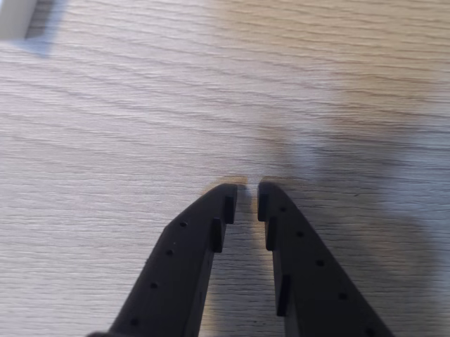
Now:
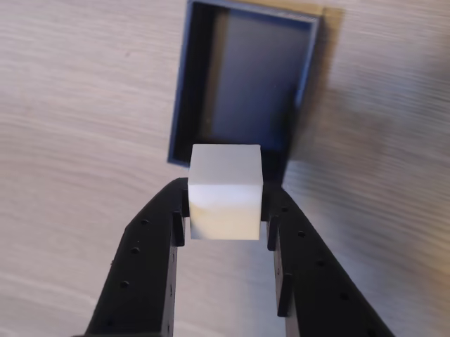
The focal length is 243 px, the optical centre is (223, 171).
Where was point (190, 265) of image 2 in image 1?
out of view
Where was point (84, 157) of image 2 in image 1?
out of view
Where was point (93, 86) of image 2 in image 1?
out of view
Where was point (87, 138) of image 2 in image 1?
out of view
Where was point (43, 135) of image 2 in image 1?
out of view
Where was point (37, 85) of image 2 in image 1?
out of view
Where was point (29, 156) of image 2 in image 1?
out of view
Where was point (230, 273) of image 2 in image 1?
out of view
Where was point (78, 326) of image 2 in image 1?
out of view
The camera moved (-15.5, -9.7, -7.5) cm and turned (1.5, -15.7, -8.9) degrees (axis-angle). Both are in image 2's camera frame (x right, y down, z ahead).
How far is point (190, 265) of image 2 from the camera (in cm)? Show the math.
Match in image 1: out of view, so can't triangulate
Estimated depth ≈ 23.2 cm
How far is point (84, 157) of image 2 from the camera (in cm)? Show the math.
Match in image 1: out of view, so can't triangulate
Estimated depth ≈ 21.1 cm
